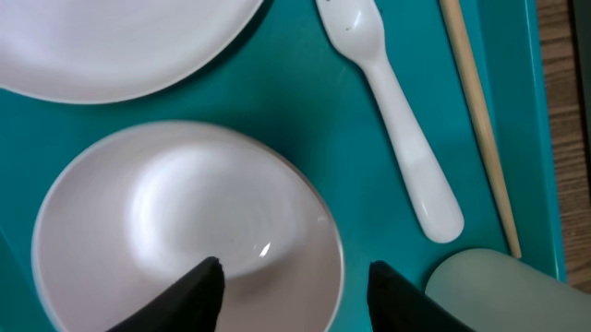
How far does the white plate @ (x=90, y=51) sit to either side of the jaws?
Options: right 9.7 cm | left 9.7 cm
left 9.7 cm

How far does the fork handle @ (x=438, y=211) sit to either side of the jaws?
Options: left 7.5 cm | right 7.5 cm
right 7.5 cm

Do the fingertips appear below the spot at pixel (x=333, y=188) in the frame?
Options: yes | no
yes

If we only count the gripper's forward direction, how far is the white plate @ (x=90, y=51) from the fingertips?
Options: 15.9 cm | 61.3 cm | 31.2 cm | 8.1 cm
8.1 cm

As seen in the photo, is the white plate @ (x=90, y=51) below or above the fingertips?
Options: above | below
above

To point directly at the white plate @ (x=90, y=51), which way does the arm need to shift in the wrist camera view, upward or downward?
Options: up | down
up

